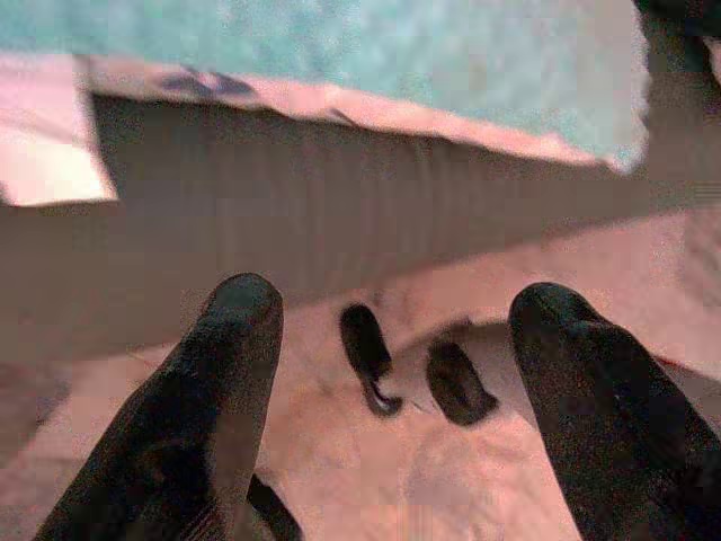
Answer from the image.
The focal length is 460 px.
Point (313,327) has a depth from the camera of 70.6 cm.
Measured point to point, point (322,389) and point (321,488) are 14.9 cm apart.
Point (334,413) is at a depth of 70.8 cm.
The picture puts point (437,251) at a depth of 34.5 cm.
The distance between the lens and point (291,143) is 26.3 cm.
